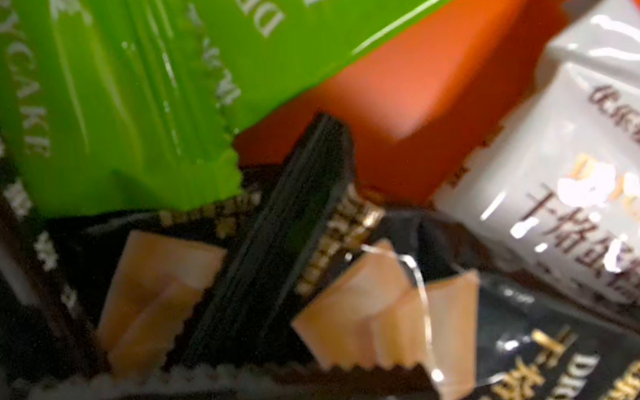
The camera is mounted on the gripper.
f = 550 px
Prompt: What's the camera's distance to the surface at (136, 336)?
Response: ~8.4 cm.

Prompt: If you stretched a string from the surface at (125, 139) straight to the surface at (136, 336), how long would it be?
Response: ~3.1 cm.

Prompt: What depth would a depth sensor at the camera report for the surface at (191, 173)?
Response: ~7.8 cm.

